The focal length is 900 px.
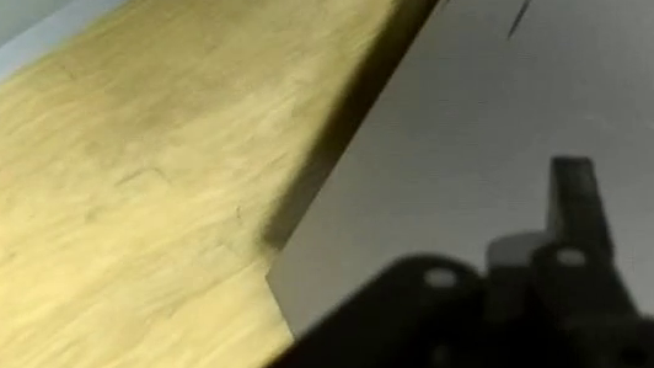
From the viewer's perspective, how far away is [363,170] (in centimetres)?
40.9

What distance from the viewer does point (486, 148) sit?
1.142 feet

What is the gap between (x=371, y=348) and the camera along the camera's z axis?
0.348 ft

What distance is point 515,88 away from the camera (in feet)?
1.112

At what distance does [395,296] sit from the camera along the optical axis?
0.381ft

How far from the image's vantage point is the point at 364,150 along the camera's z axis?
411 millimetres
